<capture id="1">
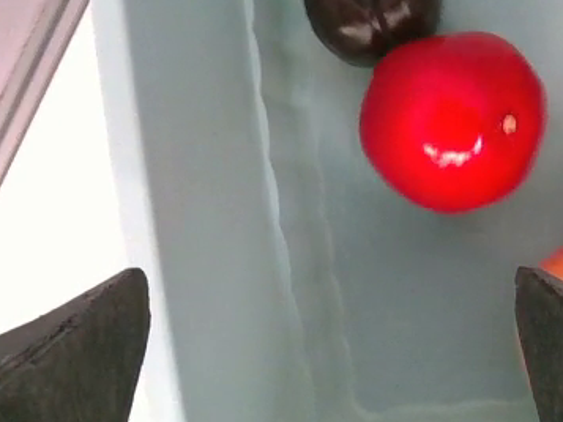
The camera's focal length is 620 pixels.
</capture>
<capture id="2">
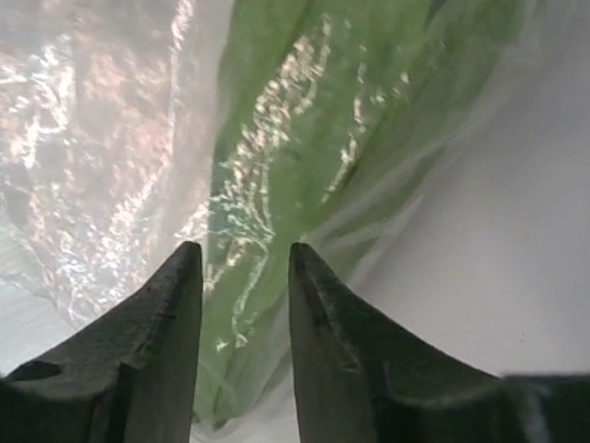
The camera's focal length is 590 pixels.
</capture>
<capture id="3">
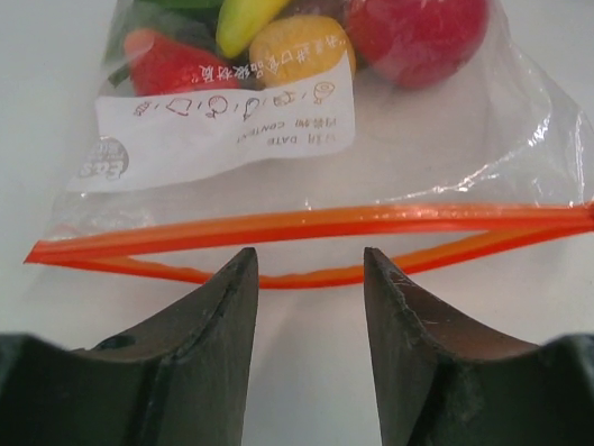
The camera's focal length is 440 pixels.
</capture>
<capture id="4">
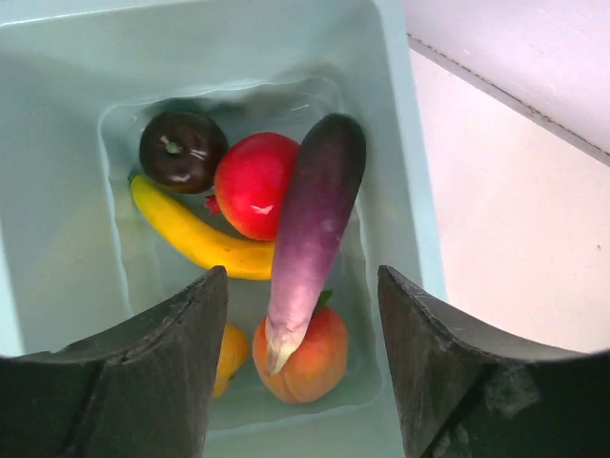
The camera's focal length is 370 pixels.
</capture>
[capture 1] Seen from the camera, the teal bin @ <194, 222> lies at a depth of 0.210 metres.
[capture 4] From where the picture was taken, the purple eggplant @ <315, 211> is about 0.219 metres away.
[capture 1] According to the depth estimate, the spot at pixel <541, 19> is 0.280 metres from the camera.
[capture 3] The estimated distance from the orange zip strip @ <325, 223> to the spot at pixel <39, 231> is 0.192 metres.
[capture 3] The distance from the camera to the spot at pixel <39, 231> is 0.262 metres.
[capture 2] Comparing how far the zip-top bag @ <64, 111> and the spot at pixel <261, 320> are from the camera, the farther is the zip-top bag @ <64, 111>.
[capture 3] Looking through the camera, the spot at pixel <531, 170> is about 0.165 metres away.
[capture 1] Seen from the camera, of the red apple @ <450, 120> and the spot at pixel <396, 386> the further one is the spot at pixel <396, 386>.
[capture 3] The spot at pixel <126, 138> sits 0.196 metres from the camera.
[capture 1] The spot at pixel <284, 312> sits 0.277 metres from the camera.
